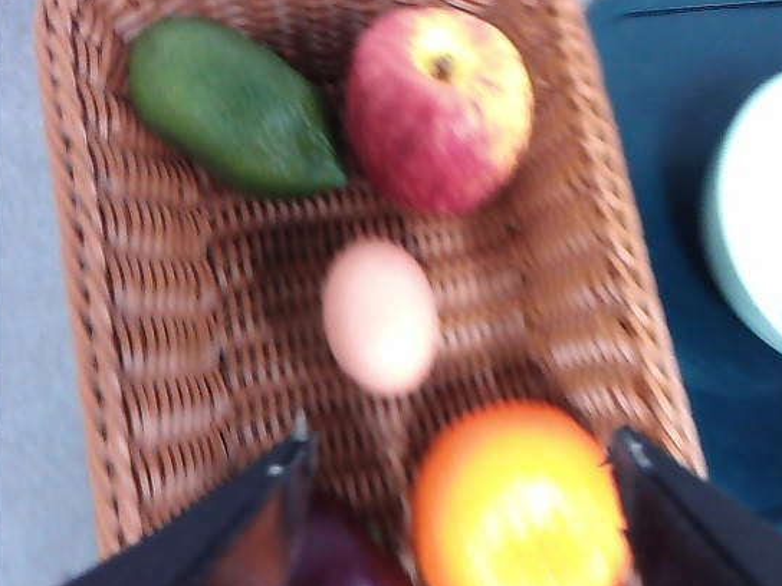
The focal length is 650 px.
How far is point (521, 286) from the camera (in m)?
0.290
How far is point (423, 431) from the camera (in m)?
0.275
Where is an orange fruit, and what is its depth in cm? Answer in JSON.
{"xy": [519, 545], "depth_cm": 21.3}
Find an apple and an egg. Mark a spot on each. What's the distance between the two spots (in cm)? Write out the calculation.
Apple: at (440, 99), depth ≈ 22.2 cm
Egg: at (380, 303), depth ≈ 24.0 cm
Difference in the image plane ≈ 7.3 cm
Depth difference = 24.0 - 22.2 = 1.8 cm
Total distance = sqrt(difference in the image plane^2 + depth difference^2) = sqrt(7.3^2 + 1.8^2) = 7.5 cm
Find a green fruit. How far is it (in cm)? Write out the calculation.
Location: (213, 91)
Opposite edges: (201, 163), (280, 57)
Span in the image = sqrt((280 - 201)^2 + (163 - 57)^2) = 132 px
Real span ≈ 4.8 cm
Distance from the camera = focal length * real span / span in the image = 650 * 4.8 / 132 = 23.6 cm
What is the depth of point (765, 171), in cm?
31.1
